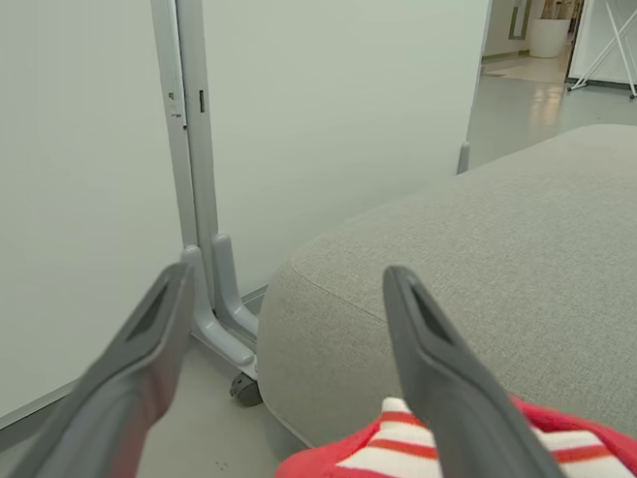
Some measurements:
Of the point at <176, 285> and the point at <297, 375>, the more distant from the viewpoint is the point at <297, 375>.
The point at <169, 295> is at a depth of 3.6 inches.
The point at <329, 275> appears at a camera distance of 22.2 inches.
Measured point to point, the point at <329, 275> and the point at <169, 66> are 16.1 inches apart.
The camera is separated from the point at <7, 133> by 22.0 inches.
